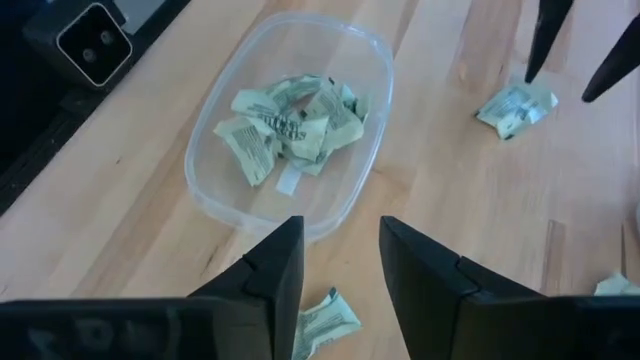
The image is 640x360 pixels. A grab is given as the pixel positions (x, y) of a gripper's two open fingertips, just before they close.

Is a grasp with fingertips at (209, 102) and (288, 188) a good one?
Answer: Yes

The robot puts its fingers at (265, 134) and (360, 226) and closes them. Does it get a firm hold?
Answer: No

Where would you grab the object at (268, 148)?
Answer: [[236, 85], [287, 168]]

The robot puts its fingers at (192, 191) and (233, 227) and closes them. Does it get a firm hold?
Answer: No

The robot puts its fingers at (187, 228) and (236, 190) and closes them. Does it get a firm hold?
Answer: Yes

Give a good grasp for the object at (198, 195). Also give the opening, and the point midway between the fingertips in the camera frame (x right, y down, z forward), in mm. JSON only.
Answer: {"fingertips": [[194, 230], [233, 193]], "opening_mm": 29, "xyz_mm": [-58, 18, 185]}

